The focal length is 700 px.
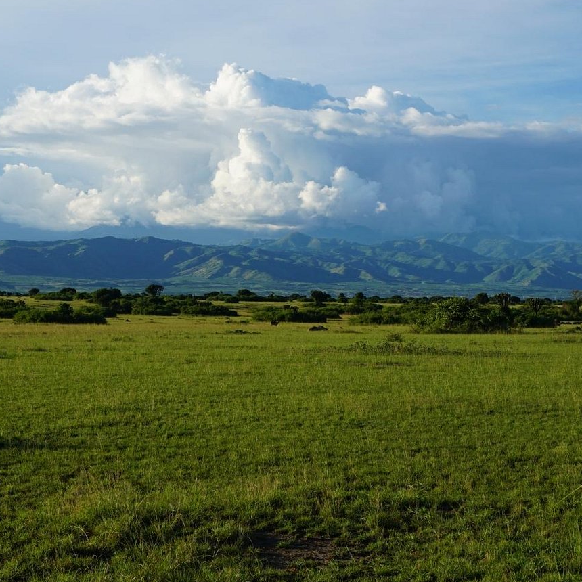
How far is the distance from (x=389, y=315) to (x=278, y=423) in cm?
5859

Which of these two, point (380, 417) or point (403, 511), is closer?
point (403, 511)

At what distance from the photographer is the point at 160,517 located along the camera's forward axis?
1121cm

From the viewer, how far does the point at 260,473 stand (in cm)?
1391

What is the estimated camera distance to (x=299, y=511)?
11714mm

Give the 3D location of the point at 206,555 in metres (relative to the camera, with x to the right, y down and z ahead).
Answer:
(-1.16, 3.66, 9.99)

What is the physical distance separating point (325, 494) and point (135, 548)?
148 inches

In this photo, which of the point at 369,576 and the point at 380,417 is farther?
the point at 380,417

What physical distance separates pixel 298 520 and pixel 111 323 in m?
57.9

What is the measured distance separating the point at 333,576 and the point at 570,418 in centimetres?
1225

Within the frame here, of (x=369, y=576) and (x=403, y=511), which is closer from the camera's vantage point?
(x=369, y=576)

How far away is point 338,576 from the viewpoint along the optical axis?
9414 millimetres

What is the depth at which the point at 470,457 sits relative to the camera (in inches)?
596

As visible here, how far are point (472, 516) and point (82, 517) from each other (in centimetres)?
610

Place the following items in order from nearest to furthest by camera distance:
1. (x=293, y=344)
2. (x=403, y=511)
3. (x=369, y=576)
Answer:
(x=369, y=576) < (x=403, y=511) < (x=293, y=344)

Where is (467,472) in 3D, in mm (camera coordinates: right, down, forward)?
(3472, 3557, 13957)

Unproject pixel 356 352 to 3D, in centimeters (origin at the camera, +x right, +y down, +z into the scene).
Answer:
(347, 329, 3752)

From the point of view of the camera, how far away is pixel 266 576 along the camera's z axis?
372 inches

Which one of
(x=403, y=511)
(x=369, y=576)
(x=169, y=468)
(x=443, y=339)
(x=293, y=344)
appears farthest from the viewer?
(x=443, y=339)

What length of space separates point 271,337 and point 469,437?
3304cm

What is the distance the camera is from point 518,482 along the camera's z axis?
13.3 meters

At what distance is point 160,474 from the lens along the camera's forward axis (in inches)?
544

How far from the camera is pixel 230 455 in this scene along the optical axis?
15.2 meters
